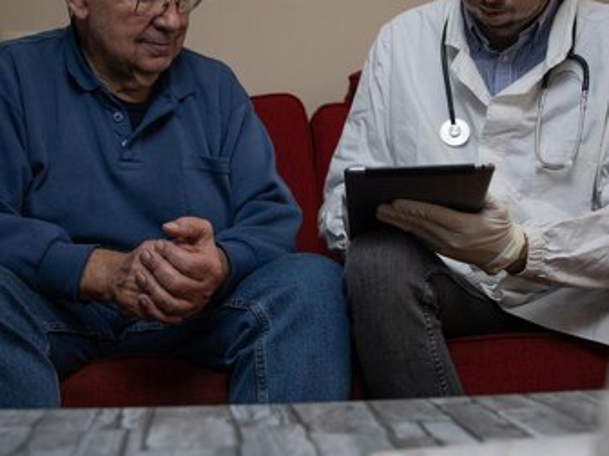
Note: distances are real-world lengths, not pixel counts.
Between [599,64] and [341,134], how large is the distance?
0.54 m

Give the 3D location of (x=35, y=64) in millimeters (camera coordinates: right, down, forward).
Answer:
(-485, -296, 1602)

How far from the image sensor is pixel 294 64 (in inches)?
95.3

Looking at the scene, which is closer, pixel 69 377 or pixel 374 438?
pixel 374 438

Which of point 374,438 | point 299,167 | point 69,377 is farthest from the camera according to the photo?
point 299,167

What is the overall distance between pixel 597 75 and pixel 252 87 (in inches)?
39.1

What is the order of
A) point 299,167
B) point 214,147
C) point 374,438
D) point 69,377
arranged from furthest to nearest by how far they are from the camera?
point 299,167 → point 214,147 → point 69,377 → point 374,438

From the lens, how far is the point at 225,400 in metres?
1.44

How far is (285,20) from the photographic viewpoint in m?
2.41

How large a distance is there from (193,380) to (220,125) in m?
0.51

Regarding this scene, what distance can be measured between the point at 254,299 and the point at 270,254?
12 centimetres

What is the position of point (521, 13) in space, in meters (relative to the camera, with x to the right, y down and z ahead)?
(0.40, -0.40, 1.68)

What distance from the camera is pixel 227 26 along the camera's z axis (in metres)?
2.39

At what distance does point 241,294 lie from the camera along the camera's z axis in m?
1.48

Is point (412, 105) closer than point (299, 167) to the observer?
Yes

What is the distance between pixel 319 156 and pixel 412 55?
400 mm

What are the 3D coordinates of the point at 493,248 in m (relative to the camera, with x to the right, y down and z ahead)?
(0.31, 0.03, 1.47)

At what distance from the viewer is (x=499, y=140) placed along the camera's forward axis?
168 cm

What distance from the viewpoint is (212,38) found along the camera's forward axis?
2395 millimetres

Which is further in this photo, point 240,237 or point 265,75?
point 265,75

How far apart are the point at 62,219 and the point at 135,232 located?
126mm

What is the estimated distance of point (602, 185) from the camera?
166cm

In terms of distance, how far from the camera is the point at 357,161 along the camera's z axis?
1.77 metres
